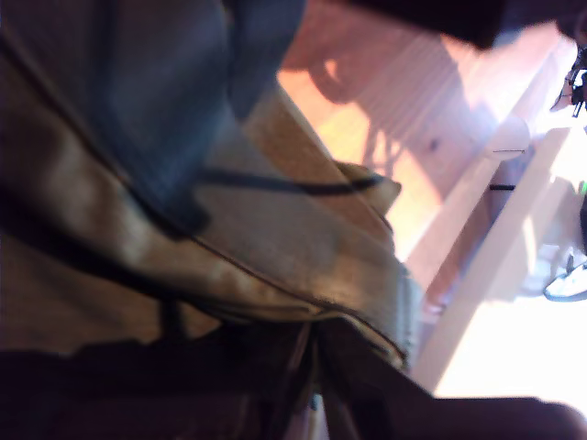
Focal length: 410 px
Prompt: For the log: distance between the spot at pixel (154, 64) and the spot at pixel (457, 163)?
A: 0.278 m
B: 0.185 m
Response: B

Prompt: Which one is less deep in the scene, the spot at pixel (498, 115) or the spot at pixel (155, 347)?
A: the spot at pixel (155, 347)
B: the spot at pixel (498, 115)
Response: A

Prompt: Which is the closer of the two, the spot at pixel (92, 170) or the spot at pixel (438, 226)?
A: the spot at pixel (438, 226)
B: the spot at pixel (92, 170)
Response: B

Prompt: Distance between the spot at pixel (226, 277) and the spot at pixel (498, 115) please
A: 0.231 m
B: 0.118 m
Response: A

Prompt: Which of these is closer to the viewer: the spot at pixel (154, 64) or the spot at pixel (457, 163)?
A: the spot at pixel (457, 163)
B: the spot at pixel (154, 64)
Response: B

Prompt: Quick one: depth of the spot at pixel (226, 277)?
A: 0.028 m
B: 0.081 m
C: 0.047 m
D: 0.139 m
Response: D

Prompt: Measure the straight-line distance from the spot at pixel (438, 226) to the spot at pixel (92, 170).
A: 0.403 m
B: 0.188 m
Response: B

